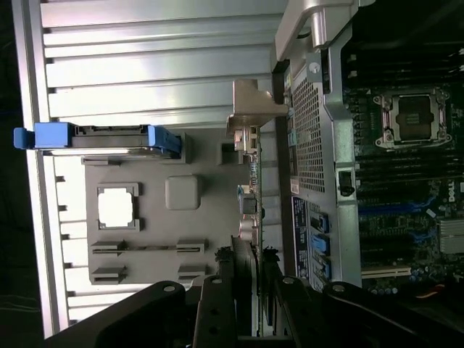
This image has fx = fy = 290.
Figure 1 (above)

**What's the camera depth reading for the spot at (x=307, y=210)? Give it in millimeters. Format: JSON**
{"answer_mm": 370}

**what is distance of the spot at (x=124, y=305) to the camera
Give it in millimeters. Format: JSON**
{"answer_mm": 89}

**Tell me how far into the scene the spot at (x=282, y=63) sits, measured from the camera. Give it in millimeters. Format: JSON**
{"answer_mm": 336}

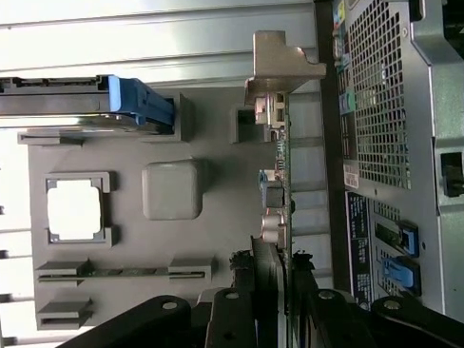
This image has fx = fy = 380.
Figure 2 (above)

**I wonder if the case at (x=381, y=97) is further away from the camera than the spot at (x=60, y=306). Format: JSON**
{"answer": false}

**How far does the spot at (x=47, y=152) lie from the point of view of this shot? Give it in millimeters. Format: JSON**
{"answer_mm": 329}

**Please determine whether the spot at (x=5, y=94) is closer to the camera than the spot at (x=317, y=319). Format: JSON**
{"answer": false}

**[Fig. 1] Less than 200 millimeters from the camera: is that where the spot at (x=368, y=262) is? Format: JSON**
{"answer": false}

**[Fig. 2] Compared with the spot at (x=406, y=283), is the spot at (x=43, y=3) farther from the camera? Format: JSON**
{"answer": true}

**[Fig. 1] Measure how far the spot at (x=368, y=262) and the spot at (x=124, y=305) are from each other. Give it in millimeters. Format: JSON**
{"answer_mm": 361}

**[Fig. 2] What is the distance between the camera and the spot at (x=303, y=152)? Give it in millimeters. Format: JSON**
{"answer_mm": 327}

